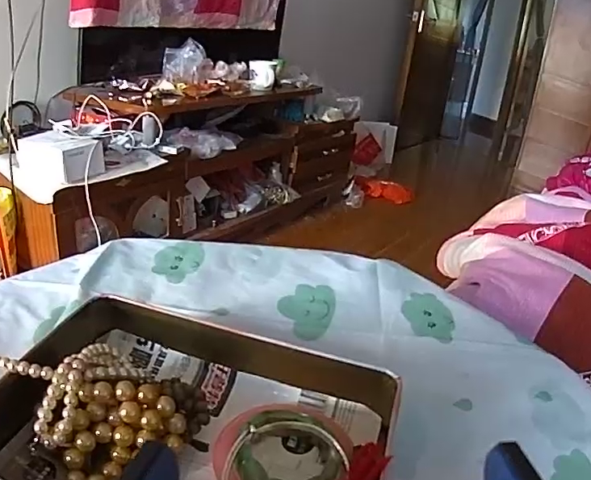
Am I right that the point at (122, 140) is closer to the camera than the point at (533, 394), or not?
No

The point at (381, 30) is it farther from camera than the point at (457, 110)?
No

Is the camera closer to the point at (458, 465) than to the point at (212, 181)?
Yes

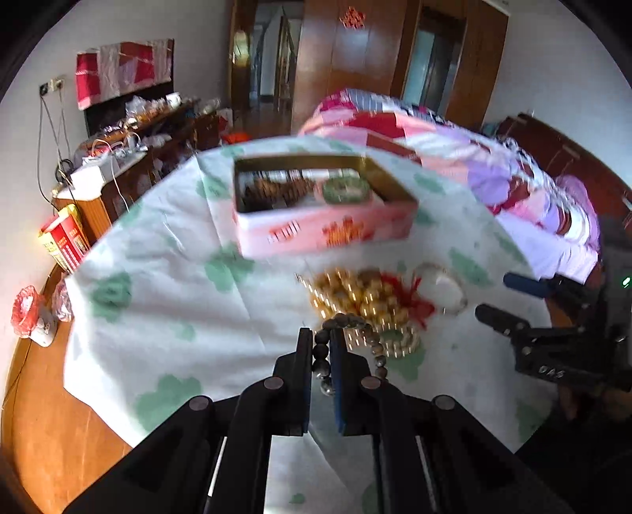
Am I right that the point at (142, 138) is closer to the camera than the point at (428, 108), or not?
Yes

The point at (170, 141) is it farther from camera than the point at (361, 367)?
Yes

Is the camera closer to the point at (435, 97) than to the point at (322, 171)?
No

